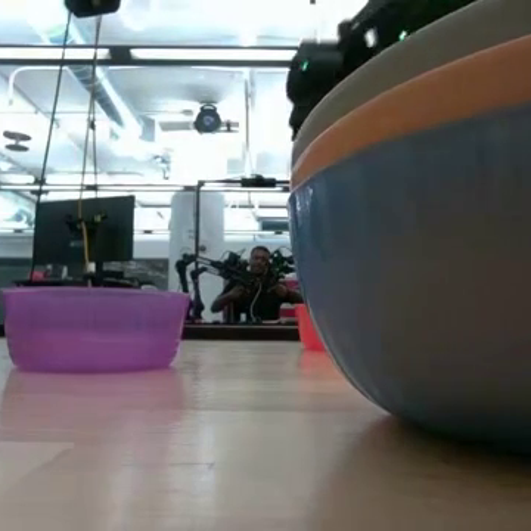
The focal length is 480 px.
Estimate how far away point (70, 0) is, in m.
0.491
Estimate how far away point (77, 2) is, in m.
0.487
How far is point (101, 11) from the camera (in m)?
0.520
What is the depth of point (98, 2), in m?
0.515
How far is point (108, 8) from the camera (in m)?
0.529
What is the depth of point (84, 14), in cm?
50.6
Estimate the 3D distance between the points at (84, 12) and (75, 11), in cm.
1.4
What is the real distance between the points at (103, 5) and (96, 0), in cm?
1.7
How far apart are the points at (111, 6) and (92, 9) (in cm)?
2.9
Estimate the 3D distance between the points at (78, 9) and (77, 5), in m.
0.006
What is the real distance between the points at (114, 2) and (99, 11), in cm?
2.4
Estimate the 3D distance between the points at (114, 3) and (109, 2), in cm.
0.7
